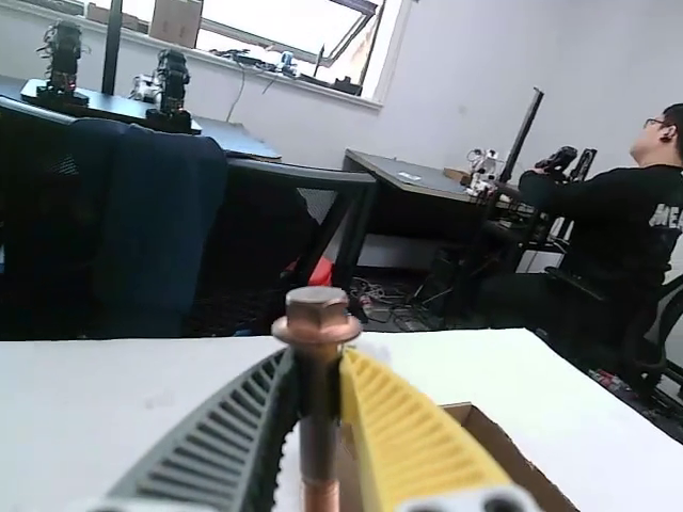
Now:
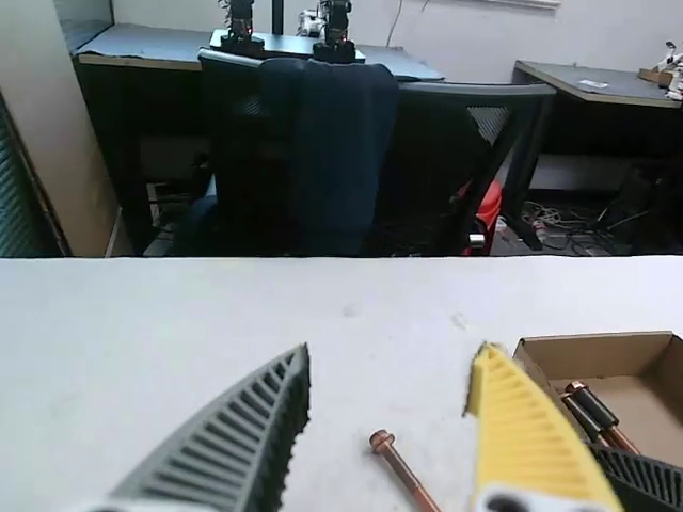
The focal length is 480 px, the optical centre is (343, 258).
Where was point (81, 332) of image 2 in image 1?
out of view
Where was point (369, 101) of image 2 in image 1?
[195, 173]
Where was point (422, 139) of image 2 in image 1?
[251, 214]
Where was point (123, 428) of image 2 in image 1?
out of view
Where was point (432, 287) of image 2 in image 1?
hidden
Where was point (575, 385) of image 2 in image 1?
hidden
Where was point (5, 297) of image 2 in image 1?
out of view
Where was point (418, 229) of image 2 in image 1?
[248, 304]
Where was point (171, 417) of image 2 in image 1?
out of view
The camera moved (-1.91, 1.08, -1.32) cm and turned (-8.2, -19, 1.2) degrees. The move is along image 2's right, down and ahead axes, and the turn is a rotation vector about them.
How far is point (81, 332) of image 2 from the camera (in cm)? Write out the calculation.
Same point in image 1: out of view, so can't triangulate
Depth by eye ≈ 45.7 cm
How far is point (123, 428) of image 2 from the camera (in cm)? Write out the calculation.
Same point in image 1: out of view, so can't triangulate
Depth by eye ≈ 37.0 cm
